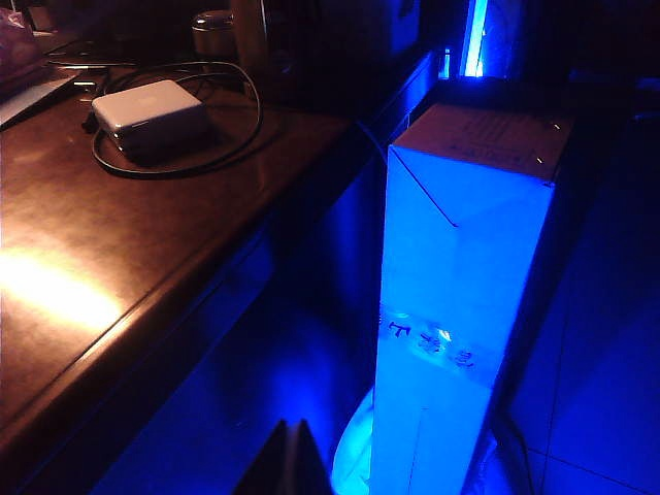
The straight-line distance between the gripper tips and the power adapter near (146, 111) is 374mm.
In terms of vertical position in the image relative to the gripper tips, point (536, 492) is further down.
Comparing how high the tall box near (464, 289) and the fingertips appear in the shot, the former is higher.
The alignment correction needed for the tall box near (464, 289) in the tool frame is 106mm right and 143mm down.
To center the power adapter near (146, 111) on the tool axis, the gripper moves 160mm left and 31mm down.
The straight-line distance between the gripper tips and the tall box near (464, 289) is 300mm.
